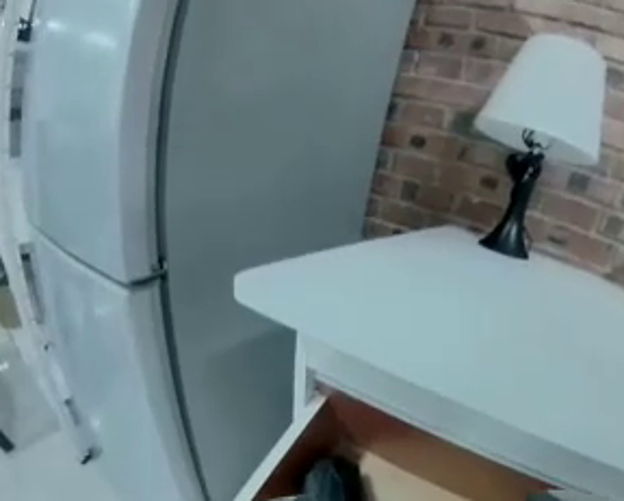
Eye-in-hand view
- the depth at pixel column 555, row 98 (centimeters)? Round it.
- 39 centimeters.
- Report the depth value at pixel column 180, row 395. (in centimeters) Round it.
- 45 centimeters.
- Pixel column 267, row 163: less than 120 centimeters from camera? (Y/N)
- Y.
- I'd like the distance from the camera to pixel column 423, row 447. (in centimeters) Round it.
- 27 centimeters.
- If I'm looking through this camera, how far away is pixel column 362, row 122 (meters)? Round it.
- 0.65 meters.
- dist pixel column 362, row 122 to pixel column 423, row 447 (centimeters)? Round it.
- 59 centimeters.
